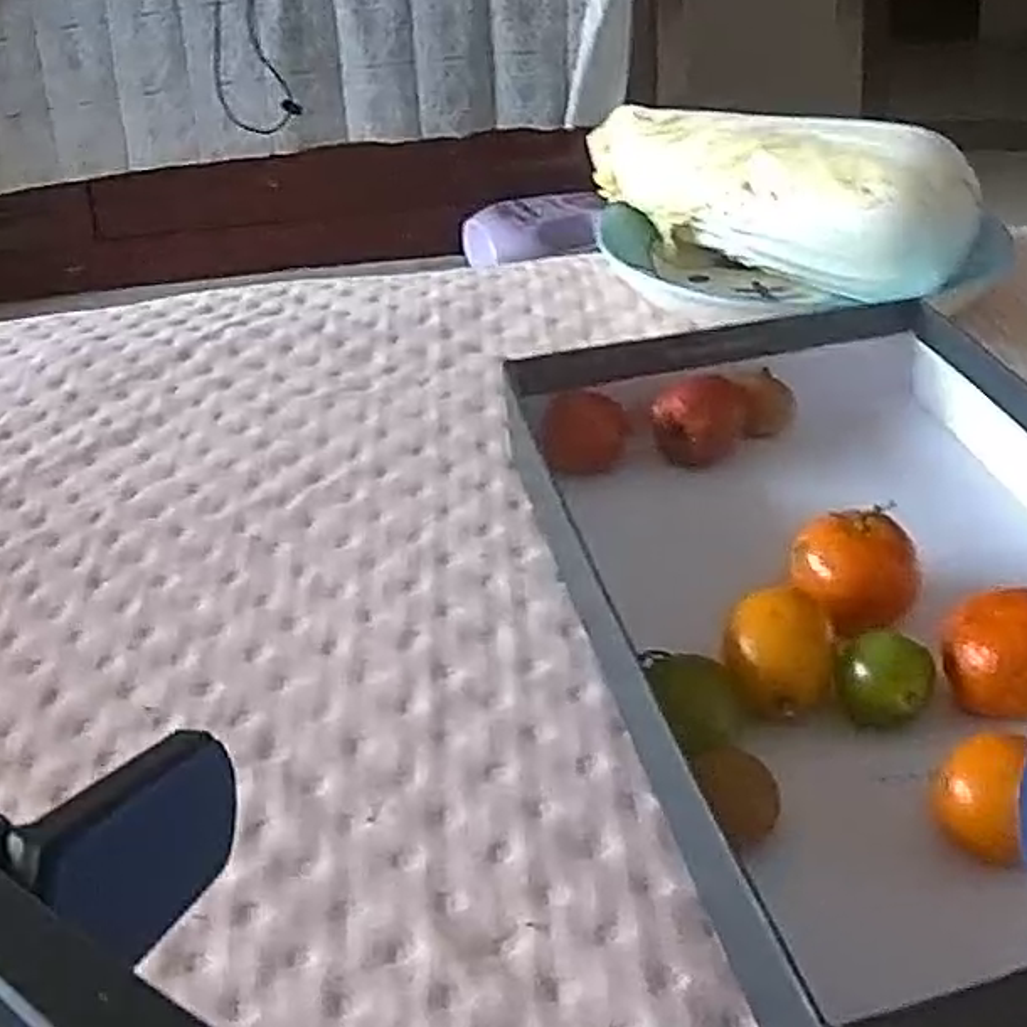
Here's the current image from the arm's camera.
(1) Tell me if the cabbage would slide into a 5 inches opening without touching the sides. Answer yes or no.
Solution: Yes.
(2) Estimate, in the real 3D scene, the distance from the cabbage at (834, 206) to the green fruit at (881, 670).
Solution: Around 11.2 inches.
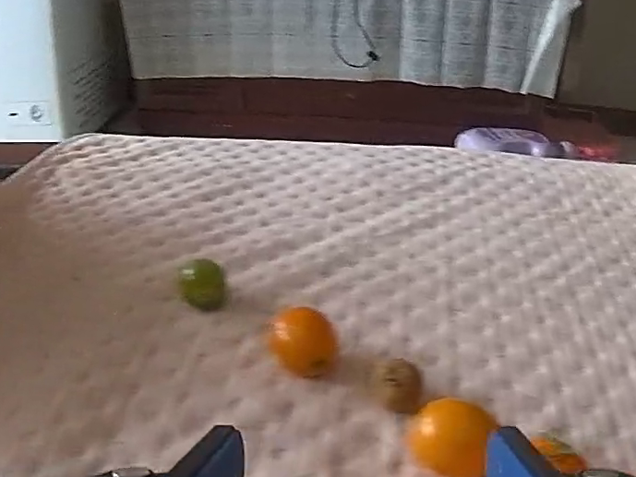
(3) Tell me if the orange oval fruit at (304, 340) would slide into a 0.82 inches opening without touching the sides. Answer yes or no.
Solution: No.
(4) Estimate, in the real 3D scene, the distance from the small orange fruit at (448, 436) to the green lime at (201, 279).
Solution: Around 6.7 inches.
